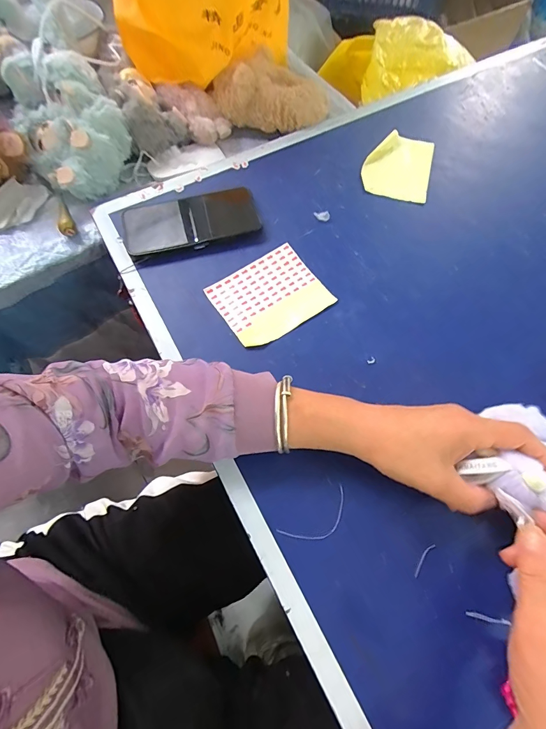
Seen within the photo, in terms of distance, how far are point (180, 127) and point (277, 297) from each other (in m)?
0.314

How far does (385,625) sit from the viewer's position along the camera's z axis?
0.963 ft

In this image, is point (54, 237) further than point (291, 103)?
No

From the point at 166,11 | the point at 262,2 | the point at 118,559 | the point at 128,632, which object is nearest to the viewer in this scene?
the point at 128,632

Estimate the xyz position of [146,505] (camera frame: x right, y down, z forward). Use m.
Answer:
(-0.152, 0.170, 0.427)

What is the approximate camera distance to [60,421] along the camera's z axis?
0.253 m

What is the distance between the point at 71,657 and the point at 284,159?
22.70 inches

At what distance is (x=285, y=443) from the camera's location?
0.304 metres

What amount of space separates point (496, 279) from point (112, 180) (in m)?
0.525

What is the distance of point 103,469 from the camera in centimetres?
29.2

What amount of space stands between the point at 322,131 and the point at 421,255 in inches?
9.64

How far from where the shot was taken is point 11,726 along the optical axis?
198 mm

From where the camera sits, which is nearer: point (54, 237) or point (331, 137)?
point (54, 237)

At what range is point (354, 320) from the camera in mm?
405

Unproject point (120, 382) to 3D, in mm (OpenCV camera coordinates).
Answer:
(-127, 15, 297)

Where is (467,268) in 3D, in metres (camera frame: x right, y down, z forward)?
(0.241, -0.119, 0.439)

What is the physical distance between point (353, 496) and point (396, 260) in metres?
0.287

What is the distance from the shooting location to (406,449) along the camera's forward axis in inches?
10.77

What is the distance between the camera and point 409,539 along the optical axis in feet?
1.038

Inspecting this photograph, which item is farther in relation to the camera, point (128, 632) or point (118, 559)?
point (118, 559)

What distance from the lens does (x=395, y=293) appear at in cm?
42.4

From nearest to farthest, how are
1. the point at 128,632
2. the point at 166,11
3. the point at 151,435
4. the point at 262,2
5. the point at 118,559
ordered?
1. the point at 151,435
2. the point at 128,632
3. the point at 118,559
4. the point at 166,11
5. the point at 262,2

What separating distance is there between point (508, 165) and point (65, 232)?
0.619m
